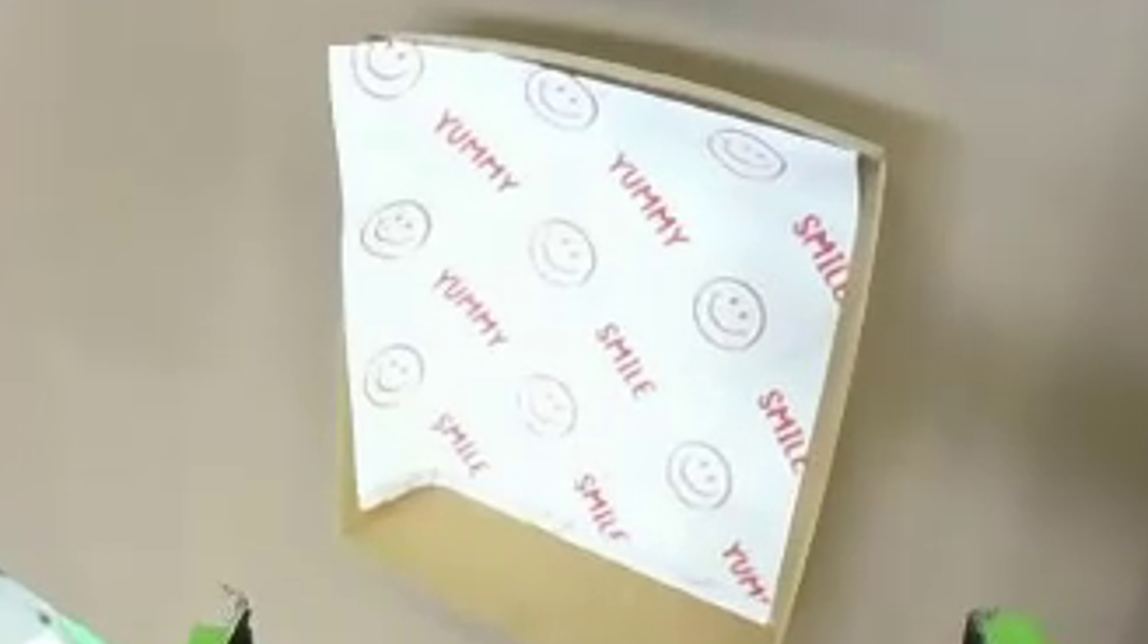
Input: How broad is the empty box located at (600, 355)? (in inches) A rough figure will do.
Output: 5 in.
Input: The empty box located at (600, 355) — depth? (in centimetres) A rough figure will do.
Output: 32 cm.
